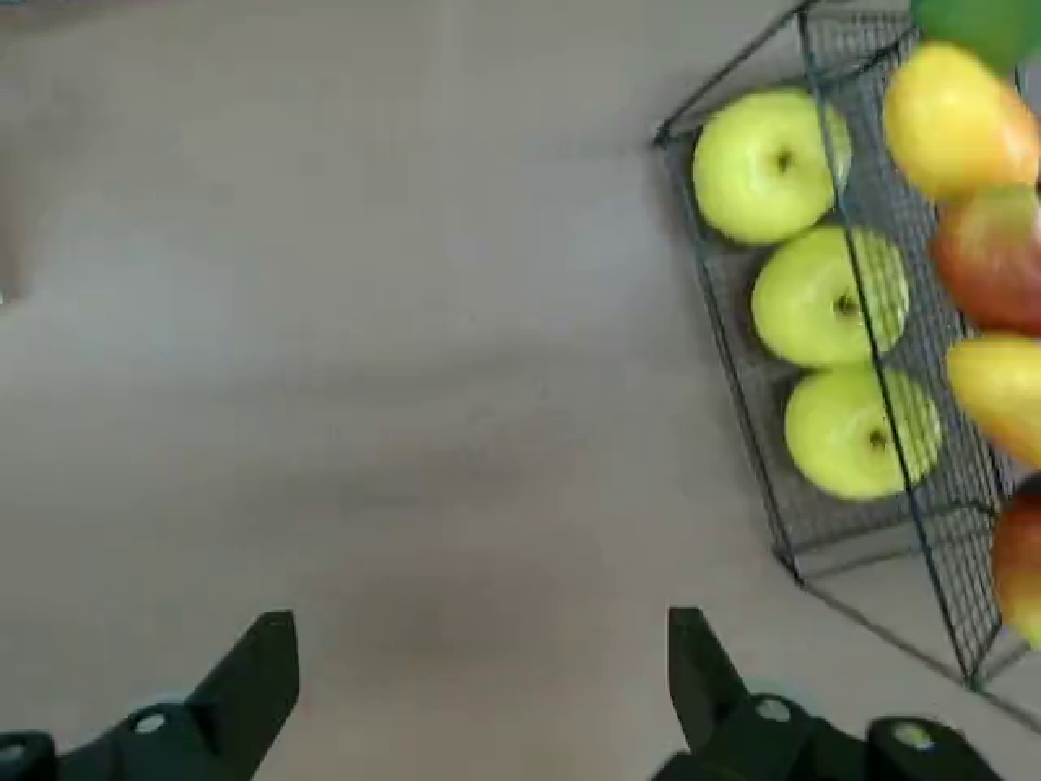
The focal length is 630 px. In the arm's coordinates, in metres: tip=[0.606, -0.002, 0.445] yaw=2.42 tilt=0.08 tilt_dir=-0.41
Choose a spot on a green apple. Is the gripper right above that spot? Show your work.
Green apple: at (765, 187)
Where the gripper would land: (550, 386)
Gap right in the image ~ 0.157 m
Gap up in the image ~ 0.156 m
Image right, in the arm's axes = (cos(yaw), sin(yaw)) = (cos(2.42), sin(2.42)) = (-0.751, 0.661)
Image up, in the arm's axes = (-sin(yaw), cos(yaw)) = (-0.661, -0.751)
Move = gap right * image right + gap up * image up = 0.157 * (-0.751, 0.661) + 0.156 * (-0.661, -0.751) = (-0.221, -0.013) m
New position = tip + move = (0.606, -0.002) + (-0.221, -0.013) = (0.385, -0.015) m
Distance to move = sqrt((-0.221)**2 + (-0.013)**2) = 0.221 m
Lined up (within 0.02 m)? 0.221 >= 0.02, so no
